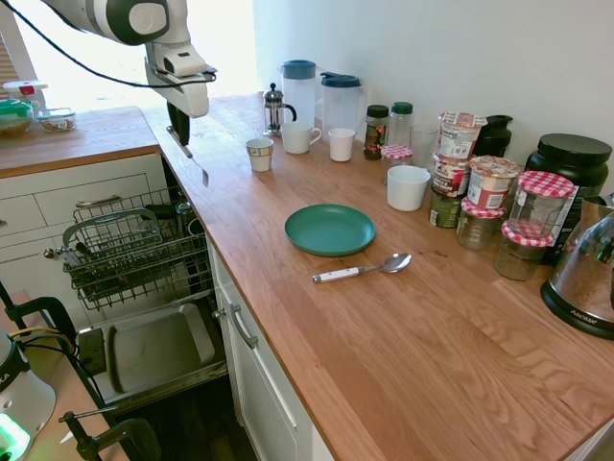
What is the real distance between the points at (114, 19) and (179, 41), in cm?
13.5
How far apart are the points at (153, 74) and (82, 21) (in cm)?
17.4
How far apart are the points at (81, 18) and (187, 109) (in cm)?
21.1
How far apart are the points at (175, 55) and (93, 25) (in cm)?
13.1
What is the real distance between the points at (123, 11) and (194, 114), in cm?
19.8
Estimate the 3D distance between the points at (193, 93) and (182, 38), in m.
0.099
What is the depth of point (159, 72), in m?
0.723
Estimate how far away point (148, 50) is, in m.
0.691
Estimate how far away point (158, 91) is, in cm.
78.9
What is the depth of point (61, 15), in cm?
62.9
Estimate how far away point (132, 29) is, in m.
0.593
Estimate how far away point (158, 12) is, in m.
0.614
